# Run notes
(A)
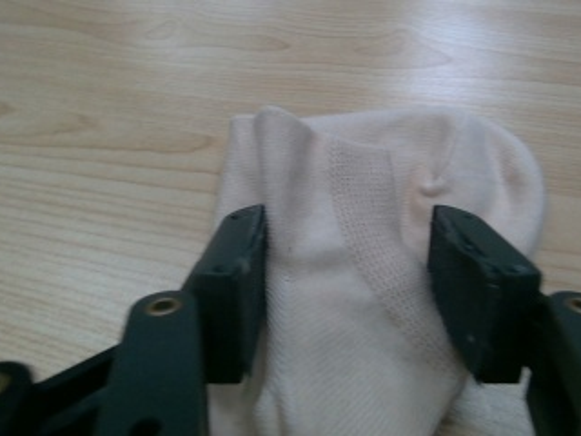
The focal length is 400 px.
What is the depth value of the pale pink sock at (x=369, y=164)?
roughly 9.9 cm
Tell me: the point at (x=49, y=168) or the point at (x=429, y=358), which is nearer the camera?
the point at (x=429, y=358)
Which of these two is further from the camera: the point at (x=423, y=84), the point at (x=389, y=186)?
the point at (x=423, y=84)
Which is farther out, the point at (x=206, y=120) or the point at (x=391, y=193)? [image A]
the point at (x=206, y=120)
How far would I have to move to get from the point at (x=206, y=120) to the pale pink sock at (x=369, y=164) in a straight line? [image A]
roughly 7.3 cm
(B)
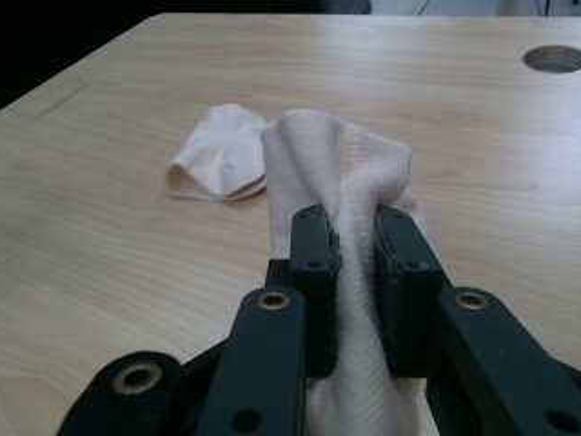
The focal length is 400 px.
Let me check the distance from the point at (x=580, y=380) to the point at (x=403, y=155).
roughly 8.4 cm
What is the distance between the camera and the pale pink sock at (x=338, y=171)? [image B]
roughly 12.5 cm
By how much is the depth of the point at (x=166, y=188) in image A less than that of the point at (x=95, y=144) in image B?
24.5 cm
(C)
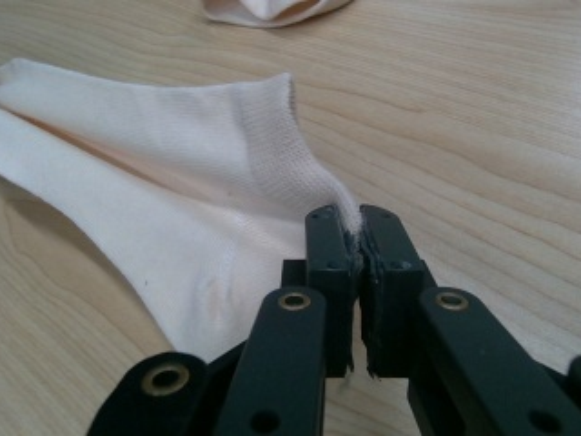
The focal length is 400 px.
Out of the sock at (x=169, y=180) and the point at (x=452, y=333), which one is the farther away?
the sock at (x=169, y=180)
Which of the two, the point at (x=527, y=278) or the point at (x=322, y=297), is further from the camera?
the point at (x=527, y=278)
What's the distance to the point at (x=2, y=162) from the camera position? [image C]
roughly 17.0 cm
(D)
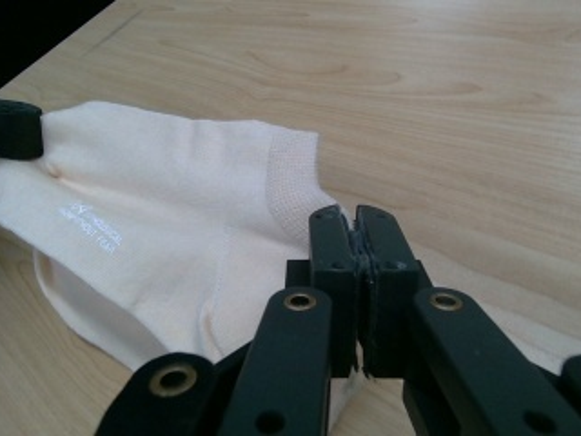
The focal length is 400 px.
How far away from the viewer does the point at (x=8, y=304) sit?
roughly 24.4 cm
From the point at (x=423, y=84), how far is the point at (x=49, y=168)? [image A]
roughly 13.9 cm
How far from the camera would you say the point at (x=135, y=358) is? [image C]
roughly 13.6 cm
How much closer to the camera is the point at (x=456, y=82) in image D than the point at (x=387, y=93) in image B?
10.1 cm
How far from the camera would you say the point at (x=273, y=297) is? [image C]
roughly 7.2 cm
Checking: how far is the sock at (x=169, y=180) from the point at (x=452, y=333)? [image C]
roughly 10.9 cm
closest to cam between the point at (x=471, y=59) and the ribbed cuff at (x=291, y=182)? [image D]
the ribbed cuff at (x=291, y=182)
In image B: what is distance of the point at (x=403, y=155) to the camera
roughly 12.8 cm
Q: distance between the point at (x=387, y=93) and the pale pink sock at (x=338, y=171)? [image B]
roughly 23.7 cm
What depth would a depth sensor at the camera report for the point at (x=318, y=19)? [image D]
roughly 32.6 cm
